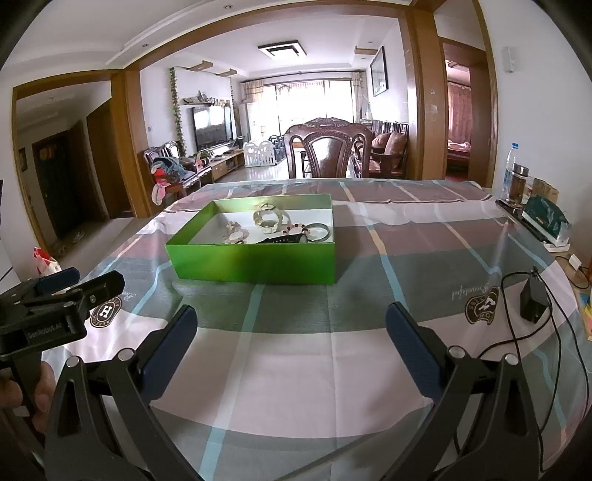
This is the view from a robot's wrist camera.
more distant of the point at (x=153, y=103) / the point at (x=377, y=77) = the point at (x=377, y=77)
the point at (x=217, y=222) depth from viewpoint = 51 cm
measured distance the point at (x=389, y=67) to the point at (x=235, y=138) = 404 cm
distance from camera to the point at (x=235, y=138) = 529 cm
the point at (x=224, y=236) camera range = 49 cm
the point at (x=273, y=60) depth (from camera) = 389 cm
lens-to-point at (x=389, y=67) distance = 257 cm
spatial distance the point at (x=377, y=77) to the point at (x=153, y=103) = 402 cm
